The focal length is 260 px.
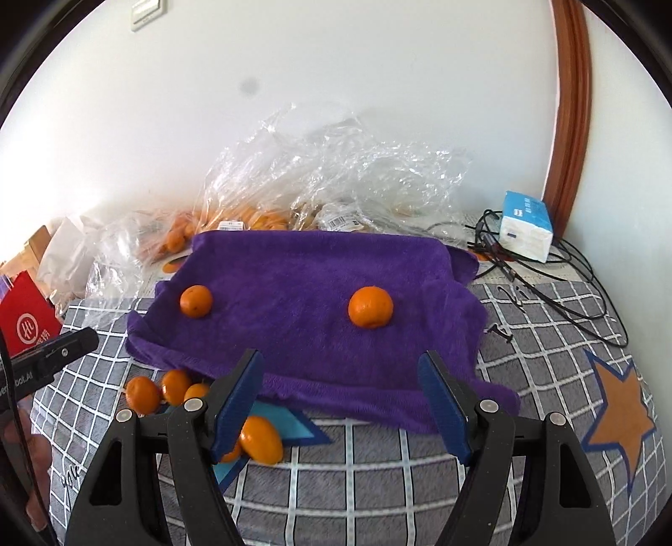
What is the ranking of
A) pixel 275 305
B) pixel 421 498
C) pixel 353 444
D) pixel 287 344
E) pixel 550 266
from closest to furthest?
1. pixel 421 498
2. pixel 353 444
3. pixel 287 344
4. pixel 275 305
5. pixel 550 266

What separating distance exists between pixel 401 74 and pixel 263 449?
50.6 cm

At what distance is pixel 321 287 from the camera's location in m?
0.300

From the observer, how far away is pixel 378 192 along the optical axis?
1.222 feet

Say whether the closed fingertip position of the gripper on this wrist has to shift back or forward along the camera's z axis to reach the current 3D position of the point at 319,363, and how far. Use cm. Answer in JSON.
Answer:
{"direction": "forward", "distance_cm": 9.9}

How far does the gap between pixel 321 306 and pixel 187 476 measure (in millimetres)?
239

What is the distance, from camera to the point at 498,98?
30.8cm

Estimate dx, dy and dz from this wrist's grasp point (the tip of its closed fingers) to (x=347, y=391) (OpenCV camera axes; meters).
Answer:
(0.003, 0.038, 0.045)

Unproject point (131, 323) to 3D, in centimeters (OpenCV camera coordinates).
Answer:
(-23.6, 4.2, 21.9)

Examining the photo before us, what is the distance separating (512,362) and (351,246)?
232mm

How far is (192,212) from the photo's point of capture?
0.404 meters

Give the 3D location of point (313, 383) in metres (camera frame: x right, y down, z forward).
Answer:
(-0.020, 0.071, 0.180)

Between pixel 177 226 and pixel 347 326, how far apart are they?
36.1 cm

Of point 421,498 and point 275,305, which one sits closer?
point 421,498

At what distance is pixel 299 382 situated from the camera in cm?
18.1

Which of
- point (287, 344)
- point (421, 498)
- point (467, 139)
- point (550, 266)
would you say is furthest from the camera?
point (467, 139)

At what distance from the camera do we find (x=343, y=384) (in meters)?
0.211

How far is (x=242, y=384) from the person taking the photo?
81 millimetres

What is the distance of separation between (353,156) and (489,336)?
0.313m

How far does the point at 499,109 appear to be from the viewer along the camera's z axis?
12.65 inches

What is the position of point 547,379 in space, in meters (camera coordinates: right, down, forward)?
(0.205, 0.093, 0.184)

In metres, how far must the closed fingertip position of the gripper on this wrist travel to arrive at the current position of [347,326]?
0.128

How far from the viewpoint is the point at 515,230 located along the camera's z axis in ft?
1.056

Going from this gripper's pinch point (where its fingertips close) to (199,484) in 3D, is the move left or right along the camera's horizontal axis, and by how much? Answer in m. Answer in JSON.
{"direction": "left", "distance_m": 0.034}

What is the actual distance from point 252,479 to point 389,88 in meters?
0.521

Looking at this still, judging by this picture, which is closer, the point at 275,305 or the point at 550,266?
the point at 275,305

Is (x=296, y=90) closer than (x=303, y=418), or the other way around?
(x=303, y=418)
